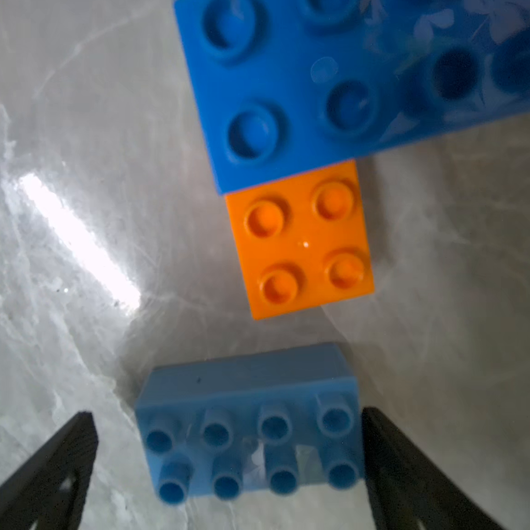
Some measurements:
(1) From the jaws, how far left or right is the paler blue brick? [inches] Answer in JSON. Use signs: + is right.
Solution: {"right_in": 0.3}
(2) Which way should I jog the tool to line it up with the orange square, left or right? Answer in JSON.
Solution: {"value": "right"}
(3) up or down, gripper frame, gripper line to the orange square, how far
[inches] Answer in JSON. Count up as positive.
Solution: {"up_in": 2.2}
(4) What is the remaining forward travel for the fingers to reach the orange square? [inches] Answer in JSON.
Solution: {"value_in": 0.4}
